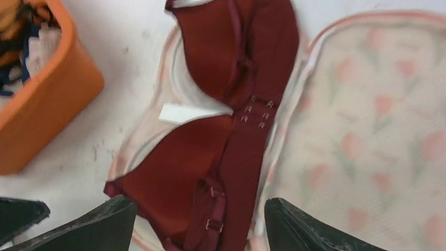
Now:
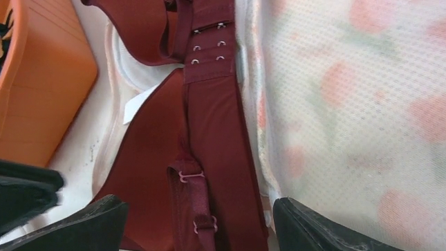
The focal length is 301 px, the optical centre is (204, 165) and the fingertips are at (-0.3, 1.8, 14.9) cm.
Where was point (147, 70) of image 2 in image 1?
[194, 89]
